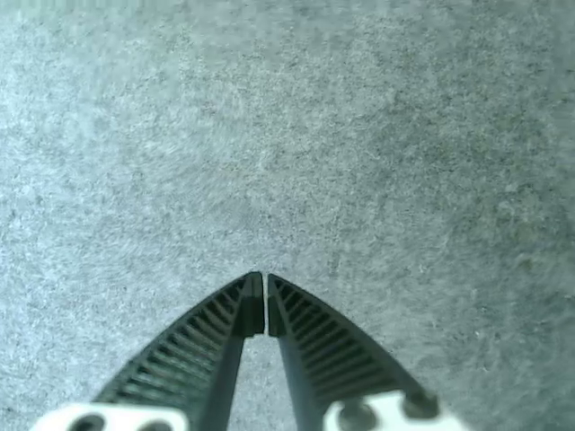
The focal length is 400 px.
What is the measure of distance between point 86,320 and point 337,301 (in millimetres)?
180

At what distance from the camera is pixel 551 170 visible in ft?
0.835

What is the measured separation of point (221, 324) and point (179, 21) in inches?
9.79

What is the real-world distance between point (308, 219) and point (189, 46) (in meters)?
0.146

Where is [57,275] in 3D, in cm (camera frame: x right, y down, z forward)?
(-16.6, 4.3, 29.6)

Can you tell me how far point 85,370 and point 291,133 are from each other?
224 millimetres

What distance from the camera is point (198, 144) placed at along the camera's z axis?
0.282m

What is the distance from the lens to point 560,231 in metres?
0.254

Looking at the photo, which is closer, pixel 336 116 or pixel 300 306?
pixel 300 306

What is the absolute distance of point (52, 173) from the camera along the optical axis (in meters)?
0.296

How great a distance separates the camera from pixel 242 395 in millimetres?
280

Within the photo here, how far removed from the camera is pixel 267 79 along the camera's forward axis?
27.6 centimetres

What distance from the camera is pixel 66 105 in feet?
0.965

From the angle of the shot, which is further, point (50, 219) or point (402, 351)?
point (50, 219)

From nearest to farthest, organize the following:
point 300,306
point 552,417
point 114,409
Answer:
point 114,409 < point 300,306 < point 552,417

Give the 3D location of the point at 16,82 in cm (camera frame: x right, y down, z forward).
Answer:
(-19.9, -9.9, 29.9)

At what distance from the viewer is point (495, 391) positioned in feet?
0.850

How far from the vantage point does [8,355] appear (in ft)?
0.987

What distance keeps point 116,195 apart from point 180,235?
5.5 centimetres

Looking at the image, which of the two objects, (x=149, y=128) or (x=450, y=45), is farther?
(x=149, y=128)

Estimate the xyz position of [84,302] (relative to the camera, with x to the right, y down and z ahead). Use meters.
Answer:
(-0.145, 0.062, 0.293)

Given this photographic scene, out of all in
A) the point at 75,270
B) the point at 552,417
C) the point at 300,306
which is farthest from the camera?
the point at 75,270

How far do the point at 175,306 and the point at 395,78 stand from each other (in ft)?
0.705
